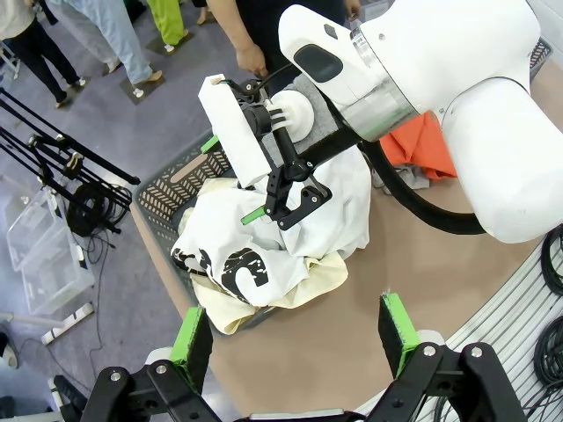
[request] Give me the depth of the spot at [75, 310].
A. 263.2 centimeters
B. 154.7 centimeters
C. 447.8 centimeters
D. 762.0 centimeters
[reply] B. 154.7 centimeters
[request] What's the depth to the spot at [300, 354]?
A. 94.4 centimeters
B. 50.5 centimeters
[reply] B. 50.5 centimeters
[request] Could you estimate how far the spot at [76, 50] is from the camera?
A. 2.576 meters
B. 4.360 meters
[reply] A. 2.576 meters
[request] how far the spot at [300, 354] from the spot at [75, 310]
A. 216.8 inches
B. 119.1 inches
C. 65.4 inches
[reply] C. 65.4 inches
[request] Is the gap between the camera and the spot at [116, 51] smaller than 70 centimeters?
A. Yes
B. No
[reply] B. No
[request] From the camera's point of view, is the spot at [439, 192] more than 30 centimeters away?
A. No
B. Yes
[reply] B. Yes
